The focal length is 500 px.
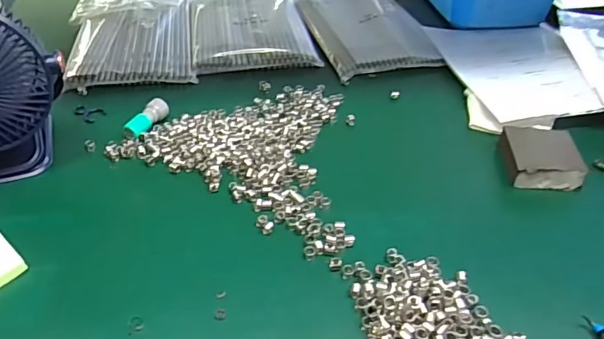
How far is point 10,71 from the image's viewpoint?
1.552 feet

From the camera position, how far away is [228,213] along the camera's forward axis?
488 mm

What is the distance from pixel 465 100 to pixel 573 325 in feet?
1.09

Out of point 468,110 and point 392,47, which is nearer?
point 468,110

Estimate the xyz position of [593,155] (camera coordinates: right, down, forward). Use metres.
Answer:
(0.336, -0.017, 0.589)

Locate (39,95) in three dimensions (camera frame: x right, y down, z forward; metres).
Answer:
(-0.263, -0.075, 0.488)

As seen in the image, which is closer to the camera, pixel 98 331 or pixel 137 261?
pixel 98 331

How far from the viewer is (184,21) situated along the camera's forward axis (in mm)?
810

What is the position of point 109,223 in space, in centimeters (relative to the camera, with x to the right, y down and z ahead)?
(-18.5, 5.2, 47.2)

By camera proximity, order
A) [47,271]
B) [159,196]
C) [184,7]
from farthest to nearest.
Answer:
[184,7]
[159,196]
[47,271]

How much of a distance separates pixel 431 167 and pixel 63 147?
426 millimetres

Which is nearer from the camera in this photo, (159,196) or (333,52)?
(159,196)

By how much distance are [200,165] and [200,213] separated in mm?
72

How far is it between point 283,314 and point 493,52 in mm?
569

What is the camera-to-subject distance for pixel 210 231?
467 millimetres

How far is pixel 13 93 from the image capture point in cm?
47.9

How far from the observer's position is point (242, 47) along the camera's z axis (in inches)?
29.20

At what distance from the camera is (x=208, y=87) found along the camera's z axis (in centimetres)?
68.0

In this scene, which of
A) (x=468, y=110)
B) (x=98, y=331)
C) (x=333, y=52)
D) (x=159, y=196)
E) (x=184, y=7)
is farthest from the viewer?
(x=184, y=7)

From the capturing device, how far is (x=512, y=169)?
0.54 meters

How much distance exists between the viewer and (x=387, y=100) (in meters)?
0.67

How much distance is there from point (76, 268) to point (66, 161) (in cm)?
16.7

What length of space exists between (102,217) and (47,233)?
5.0 centimetres
